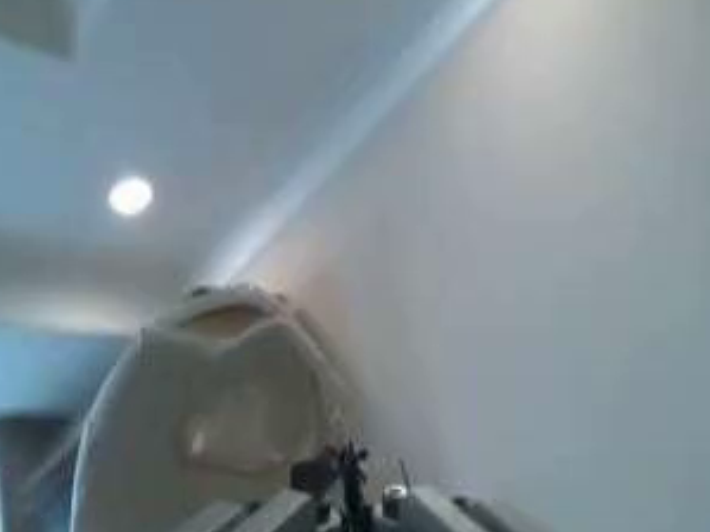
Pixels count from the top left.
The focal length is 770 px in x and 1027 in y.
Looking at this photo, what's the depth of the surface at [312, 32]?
Around 261.6 cm.
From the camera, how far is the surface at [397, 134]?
270.0 cm, roughly.
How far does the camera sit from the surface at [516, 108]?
Roughly 237.0 cm.
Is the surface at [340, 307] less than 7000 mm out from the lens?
Yes.
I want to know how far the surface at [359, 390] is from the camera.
I'd say 268.5 cm.
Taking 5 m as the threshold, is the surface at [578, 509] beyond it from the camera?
No.
